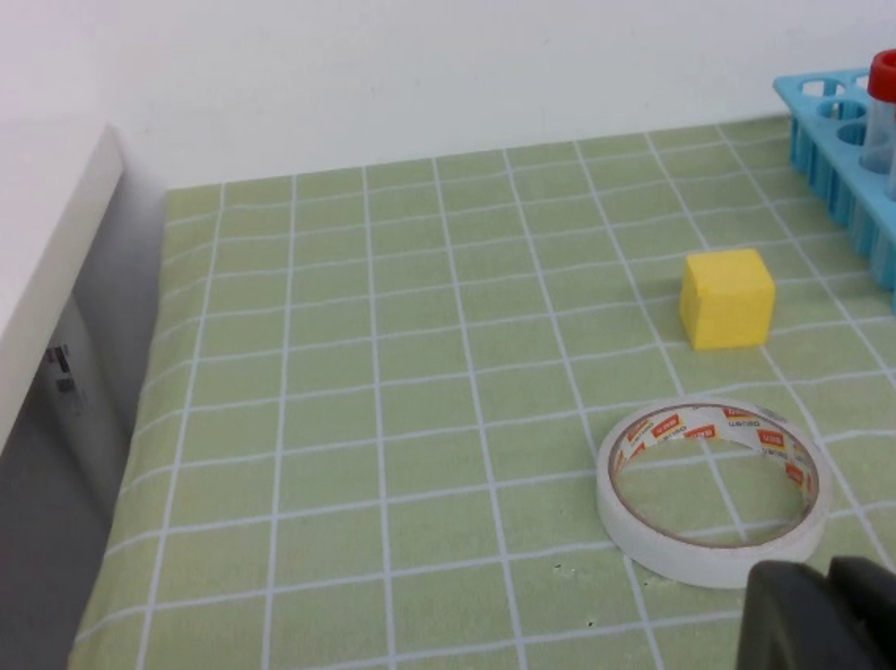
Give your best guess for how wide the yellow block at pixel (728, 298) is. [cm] The breadth of the yellow block at pixel (728, 298) is about 5.0 cm.
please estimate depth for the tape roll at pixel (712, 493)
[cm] From the lens, the tape roll at pixel (712, 493) is about 43.1 cm away.
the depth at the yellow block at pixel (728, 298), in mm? Along the camera's viewing axis, the yellow block at pixel (728, 298) is 489 mm out.
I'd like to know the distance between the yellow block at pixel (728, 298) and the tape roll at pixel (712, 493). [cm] The distance from the yellow block at pixel (728, 298) to the tape roll at pixel (712, 493) is 11.2 cm.
